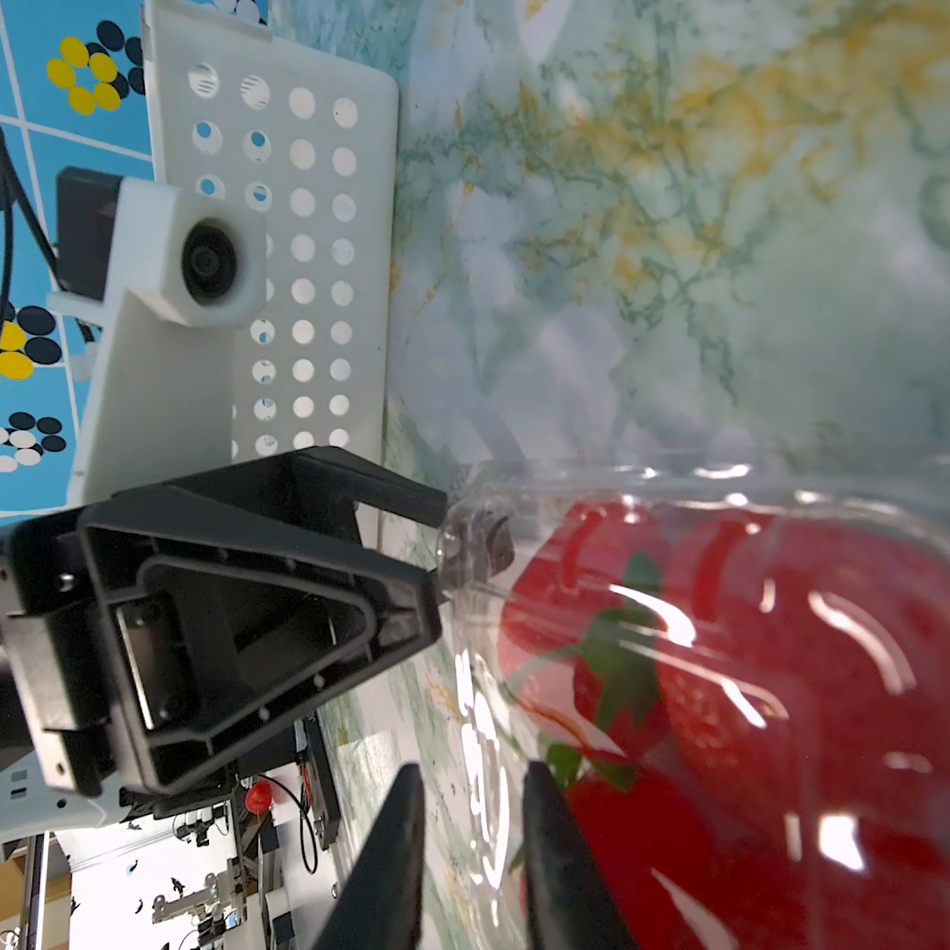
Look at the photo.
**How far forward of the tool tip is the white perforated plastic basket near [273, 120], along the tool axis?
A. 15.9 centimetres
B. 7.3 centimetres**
A. 15.9 centimetres

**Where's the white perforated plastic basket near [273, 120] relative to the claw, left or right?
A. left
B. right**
A. left

